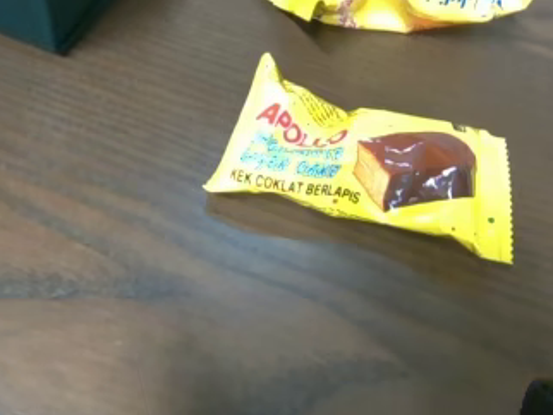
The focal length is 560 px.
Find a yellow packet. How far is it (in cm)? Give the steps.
Location: (397, 170)
Edge pixels: (238, 122), (508, 188)
Size in the image = sqrt((508 - 238)**2 + (188 - 122)**2) = 278 px
Physical size ~ 10.2 cm
Distance from the camera = focal length * physical size / size in the image = 560 * 10.2 / 278 = 20.5 cm
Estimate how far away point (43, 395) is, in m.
0.168
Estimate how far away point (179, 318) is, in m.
0.185
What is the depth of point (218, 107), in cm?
22.8
